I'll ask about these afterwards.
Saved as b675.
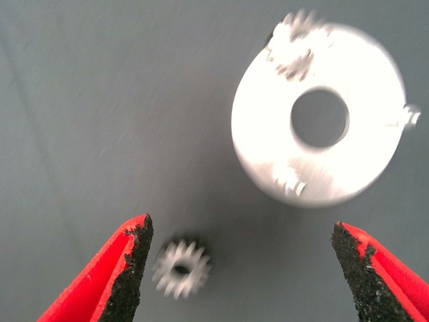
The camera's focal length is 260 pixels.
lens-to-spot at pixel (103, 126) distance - 19.7 centimetres
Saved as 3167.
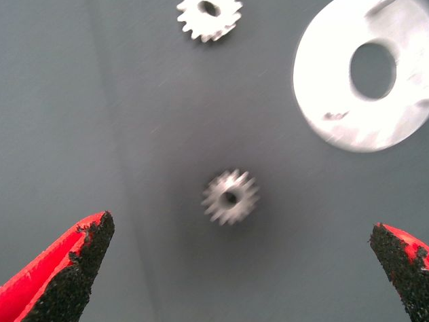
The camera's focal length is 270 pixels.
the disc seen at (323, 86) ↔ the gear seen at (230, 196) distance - 12.2 centimetres
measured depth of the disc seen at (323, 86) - 22.0 centimetres
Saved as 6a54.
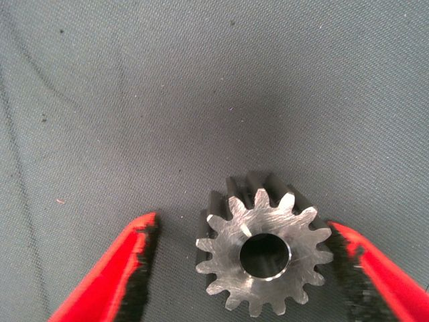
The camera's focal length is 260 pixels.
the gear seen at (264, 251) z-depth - 8.5 centimetres
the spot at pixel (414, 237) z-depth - 10.3 centimetres
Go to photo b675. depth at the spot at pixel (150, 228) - 9.0 centimetres
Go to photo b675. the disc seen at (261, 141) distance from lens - 20.2 centimetres
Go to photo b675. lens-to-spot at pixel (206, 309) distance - 22.6 centimetres
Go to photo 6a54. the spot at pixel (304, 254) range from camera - 7.5 centimetres
